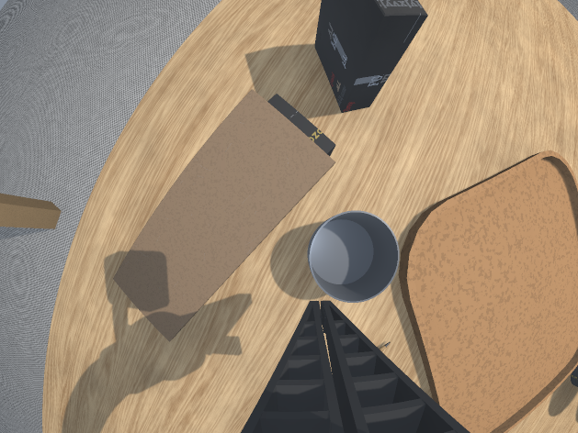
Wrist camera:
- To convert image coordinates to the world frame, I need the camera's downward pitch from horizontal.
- approximately 87°
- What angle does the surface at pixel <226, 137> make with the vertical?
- approximately 77°
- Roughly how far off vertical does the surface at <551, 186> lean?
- approximately 90°
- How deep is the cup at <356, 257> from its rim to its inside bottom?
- approximately 46 mm
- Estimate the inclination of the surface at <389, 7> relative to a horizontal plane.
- approximately 0°
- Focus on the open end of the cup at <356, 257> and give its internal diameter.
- approximately 56 mm
